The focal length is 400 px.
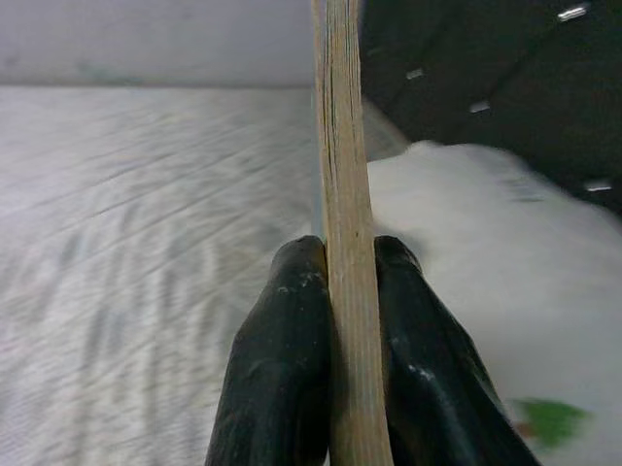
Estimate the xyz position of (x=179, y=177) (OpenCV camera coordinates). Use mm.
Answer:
(-277, -113, 809)

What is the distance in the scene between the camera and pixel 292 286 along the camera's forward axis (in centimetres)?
6.9

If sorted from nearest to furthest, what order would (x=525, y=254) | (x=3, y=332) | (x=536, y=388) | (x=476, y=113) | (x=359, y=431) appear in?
(x=359, y=431) → (x=536, y=388) → (x=525, y=254) → (x=3, y=332) → (x=476, y=113)

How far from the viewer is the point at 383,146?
996 millimetres

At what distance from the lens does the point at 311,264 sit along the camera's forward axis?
0.248ft

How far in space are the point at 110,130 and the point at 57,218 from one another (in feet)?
1.244

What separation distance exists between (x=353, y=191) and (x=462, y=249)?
0.381 m

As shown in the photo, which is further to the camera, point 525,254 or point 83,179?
point 83,179

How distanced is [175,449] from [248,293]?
221mm

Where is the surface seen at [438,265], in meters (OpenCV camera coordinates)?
(0.137, 0.037, 0.431)

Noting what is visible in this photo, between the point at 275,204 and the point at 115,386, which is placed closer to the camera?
the point at 115,386

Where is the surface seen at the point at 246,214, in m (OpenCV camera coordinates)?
(-0.123, -0.033, 0.722)

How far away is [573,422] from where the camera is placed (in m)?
0.300

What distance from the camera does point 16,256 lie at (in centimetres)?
58.3

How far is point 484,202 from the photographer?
1.555ft

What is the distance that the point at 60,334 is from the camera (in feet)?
1.575

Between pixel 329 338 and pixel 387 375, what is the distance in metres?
0.011

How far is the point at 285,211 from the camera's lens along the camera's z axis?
0.739m

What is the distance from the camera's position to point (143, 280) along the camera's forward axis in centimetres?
56.3

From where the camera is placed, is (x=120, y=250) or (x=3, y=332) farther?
(x=120, y=250)

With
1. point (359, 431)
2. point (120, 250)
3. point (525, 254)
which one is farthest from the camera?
point (120, 250)

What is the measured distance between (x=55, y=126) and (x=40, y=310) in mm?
634

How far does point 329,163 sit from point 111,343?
1.589ft
